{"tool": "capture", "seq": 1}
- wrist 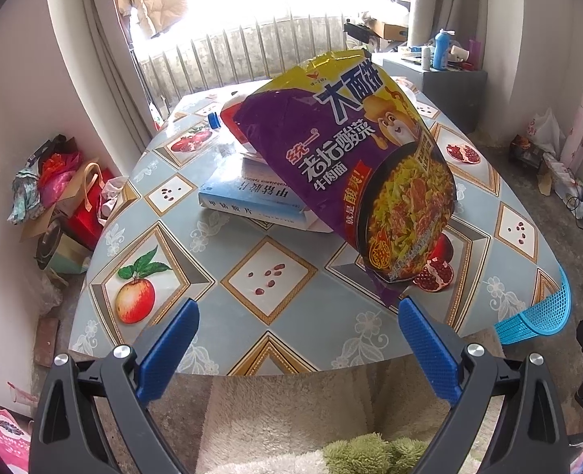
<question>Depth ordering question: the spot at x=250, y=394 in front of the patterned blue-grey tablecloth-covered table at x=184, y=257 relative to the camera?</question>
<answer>yes</answer>
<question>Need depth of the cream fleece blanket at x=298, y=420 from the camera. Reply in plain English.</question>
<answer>The cream fleece blanket at x=298, y=420 sits about 17.4cm away.</answer>
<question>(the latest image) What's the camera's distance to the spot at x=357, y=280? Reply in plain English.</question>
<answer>I'd estimate 21.2cm.</answer>
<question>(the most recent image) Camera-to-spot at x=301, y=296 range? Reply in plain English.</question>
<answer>21.2cm.</answer>
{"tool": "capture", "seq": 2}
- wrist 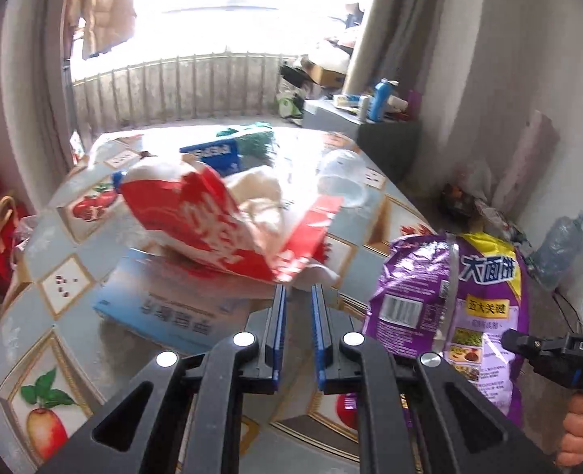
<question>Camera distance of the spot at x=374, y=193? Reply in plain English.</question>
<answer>36.6cm from the camera.</answer>
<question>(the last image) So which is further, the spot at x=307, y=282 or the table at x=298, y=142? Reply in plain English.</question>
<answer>The table at x=298, y=142 sits farther back.</answer>
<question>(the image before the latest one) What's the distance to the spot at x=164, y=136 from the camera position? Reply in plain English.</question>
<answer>The spot at x=164, y=136 sits about 45.7cm away.</answer>
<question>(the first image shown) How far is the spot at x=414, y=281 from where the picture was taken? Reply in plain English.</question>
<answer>Looks like 20.1cm.</answer>
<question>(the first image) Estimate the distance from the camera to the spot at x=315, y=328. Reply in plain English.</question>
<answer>That's 19.3cm.</answer>
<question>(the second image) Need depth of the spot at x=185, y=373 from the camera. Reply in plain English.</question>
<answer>The spot at x=185, y=373 sits about 6.8cm away.</answer>
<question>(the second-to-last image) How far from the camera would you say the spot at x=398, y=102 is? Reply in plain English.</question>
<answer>About 21.0cm from the camera.</answer>
